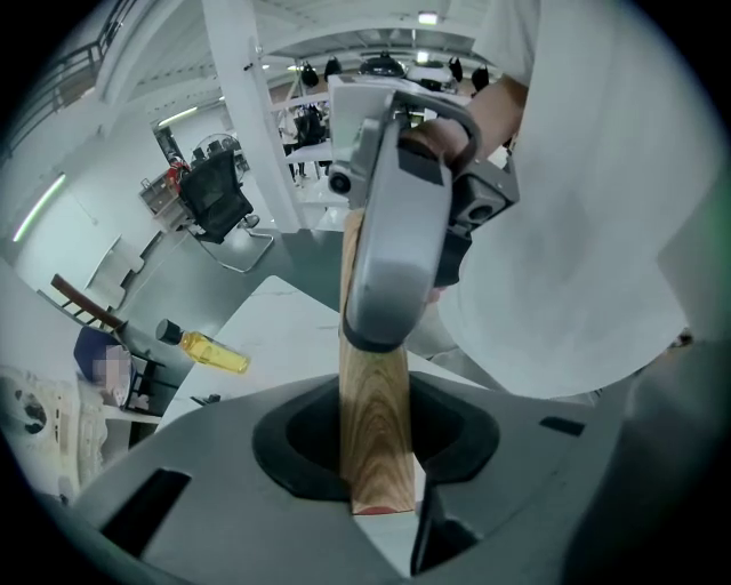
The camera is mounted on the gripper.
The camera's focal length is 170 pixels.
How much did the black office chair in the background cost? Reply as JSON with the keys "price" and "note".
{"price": null, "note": "The photo doesn't show what the chair cost."}
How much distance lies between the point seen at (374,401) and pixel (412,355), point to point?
28 cm
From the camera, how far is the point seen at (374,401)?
7 cm
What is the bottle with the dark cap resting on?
The bottle is lying on the white table.
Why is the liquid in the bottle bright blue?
It isn't blue; it's yellow.
